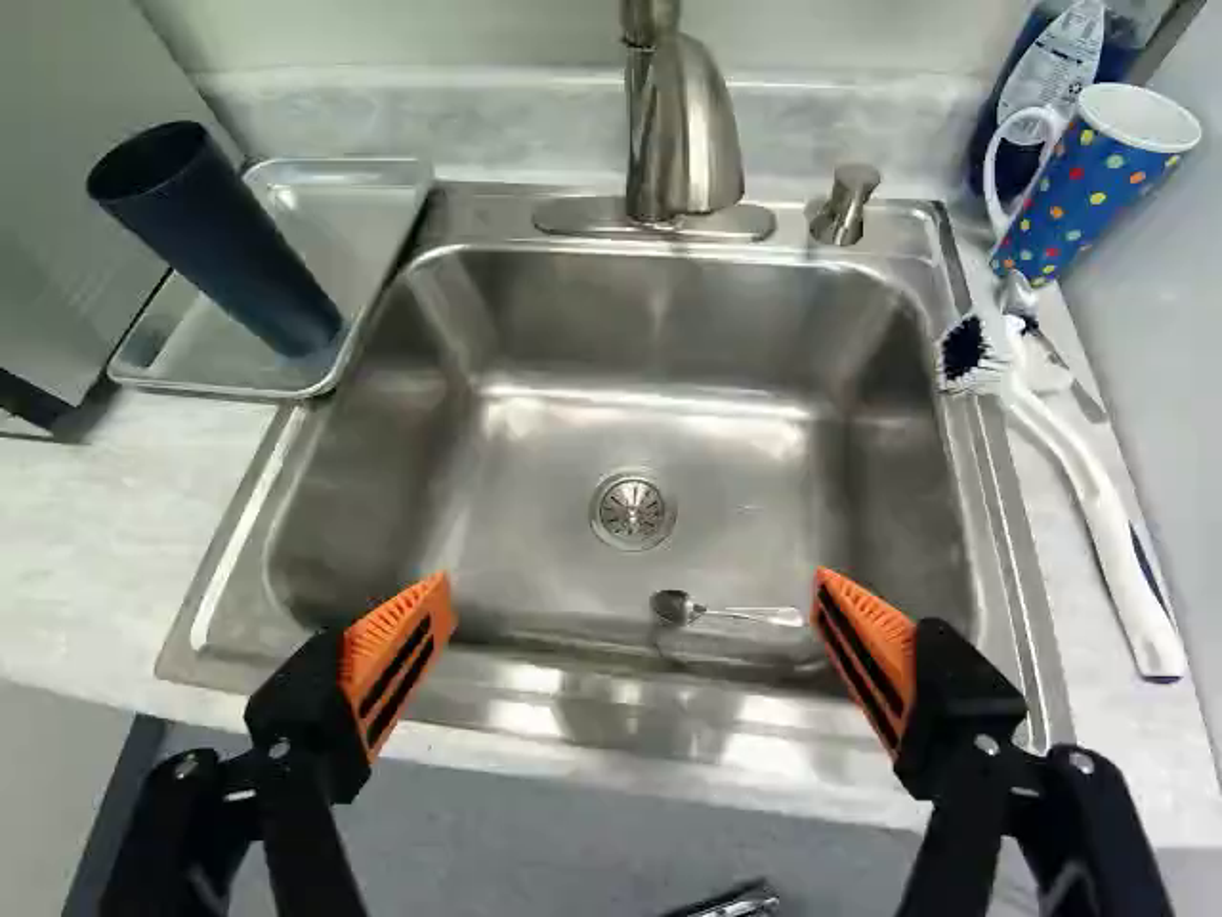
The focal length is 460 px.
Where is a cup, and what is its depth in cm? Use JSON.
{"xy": [1127, 138], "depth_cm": 30.4}
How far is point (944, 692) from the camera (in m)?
0.111
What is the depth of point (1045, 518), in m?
0.343
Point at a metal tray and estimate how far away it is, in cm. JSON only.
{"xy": [346, 211], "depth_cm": 52.7}
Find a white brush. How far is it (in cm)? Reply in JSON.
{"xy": [982, 344], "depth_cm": 35.1}
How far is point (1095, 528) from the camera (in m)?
0.325
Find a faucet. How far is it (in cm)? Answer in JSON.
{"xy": [684, 153], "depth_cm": 24.4}
